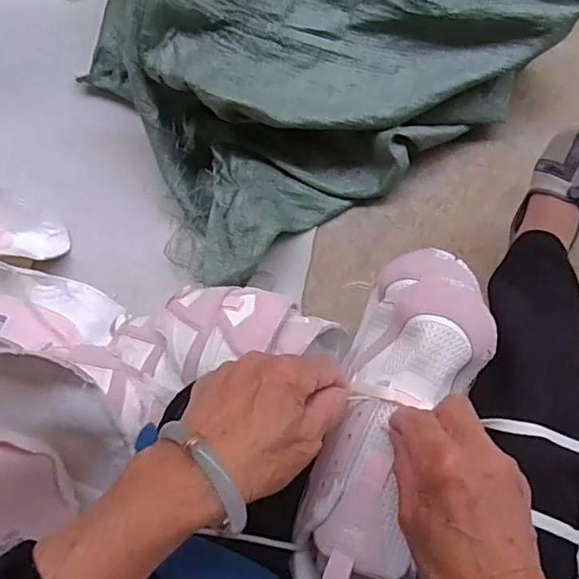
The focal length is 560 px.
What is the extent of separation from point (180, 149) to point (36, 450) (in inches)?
21.45

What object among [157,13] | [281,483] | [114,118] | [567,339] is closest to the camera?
[281,483]

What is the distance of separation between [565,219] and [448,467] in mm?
489

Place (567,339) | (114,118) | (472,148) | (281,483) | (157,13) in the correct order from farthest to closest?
(114,118), (472,148), (157,13), (567,339), (281,483)

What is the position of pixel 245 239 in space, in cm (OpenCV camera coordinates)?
(-5.3, -6.7, 73.7)

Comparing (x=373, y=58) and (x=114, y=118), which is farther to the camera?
(x=114, y=118)

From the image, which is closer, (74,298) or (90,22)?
(74,298)

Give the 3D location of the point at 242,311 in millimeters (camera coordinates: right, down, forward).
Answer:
(-46, 21, 596)

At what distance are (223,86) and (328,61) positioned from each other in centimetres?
15.3

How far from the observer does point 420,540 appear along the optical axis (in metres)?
0.281

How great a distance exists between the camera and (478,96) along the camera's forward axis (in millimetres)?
770

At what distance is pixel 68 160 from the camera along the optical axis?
0.902m

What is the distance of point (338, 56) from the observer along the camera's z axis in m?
0.763

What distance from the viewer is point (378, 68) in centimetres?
75.8

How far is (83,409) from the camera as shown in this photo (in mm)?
340

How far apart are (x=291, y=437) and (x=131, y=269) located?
2.034 ft

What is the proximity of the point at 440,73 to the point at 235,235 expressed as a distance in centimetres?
35.8

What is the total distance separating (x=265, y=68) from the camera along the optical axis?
75.1cm

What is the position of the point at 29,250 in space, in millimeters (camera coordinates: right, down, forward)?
(-355, -58, 830)

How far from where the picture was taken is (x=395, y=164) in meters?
0.763

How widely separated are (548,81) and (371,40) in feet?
0.992

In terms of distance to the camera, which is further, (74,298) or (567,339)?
(74,298)

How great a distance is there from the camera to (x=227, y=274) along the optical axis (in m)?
0.729
